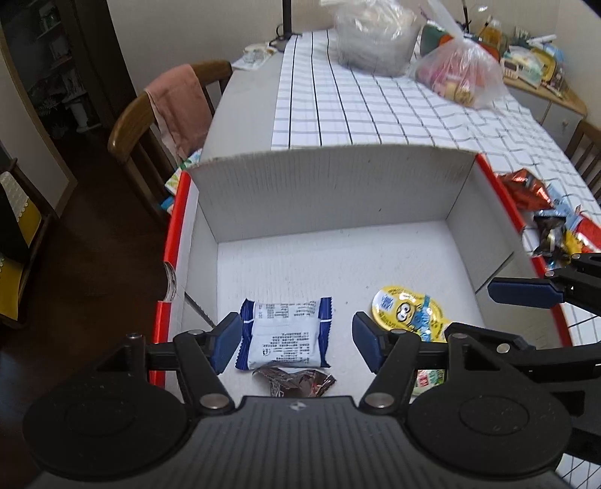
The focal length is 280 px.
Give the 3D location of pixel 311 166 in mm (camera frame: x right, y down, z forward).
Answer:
(12, -73, 235)

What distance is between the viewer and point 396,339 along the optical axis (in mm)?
101

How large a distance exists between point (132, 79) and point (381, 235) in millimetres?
1123

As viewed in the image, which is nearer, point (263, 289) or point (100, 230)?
point (263, 289)

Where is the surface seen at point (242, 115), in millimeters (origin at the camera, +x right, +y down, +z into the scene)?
(-98, -242, 457)

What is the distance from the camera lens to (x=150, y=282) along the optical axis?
3.613 ft

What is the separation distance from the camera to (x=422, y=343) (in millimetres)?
95

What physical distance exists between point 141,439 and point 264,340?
0.636ft

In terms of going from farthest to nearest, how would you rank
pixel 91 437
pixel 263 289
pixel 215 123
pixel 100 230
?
1. pixel 100 230
2. pixel 215 123
3. pixel 263 289
4. pixel 91 437

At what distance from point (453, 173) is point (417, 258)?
0.325 ft

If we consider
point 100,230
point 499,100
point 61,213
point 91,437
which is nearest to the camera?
point 91,437

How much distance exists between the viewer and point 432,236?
0.30 metres

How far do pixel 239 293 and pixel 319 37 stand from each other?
0.79 metres

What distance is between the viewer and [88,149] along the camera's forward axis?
1.83 metres

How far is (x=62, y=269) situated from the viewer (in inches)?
45.27

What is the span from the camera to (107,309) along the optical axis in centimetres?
102.6

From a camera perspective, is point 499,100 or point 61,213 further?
point 61,213

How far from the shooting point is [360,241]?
11.72 inches

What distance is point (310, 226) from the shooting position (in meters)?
0.30

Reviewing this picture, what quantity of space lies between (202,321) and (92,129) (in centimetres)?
297.6

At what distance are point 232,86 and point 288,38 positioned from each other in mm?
314

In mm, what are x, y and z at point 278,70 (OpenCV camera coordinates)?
(-45, -425, 568)

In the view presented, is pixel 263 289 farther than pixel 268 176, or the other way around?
pixel 263 289
